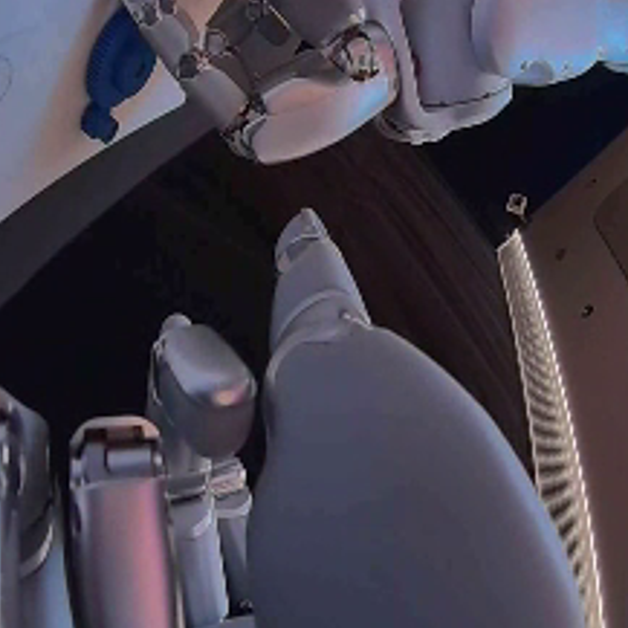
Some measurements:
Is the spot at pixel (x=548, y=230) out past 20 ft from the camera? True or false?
false

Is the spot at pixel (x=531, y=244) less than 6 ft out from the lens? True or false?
false

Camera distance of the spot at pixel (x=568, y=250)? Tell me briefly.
Looks like 7.8 ft.

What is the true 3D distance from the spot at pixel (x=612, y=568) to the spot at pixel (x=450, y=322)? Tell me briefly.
About 3.8 ft apart.

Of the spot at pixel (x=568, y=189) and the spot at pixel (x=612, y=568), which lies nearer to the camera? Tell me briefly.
Closer: the spot at pixel (x=612, y=568)

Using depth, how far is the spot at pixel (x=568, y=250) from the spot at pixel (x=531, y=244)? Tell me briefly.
Estimated: 1.1 ft.

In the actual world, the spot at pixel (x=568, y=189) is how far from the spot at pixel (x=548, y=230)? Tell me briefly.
~1.2 ft

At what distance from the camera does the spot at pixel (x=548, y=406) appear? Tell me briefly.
About 6.4 ft from the camera.

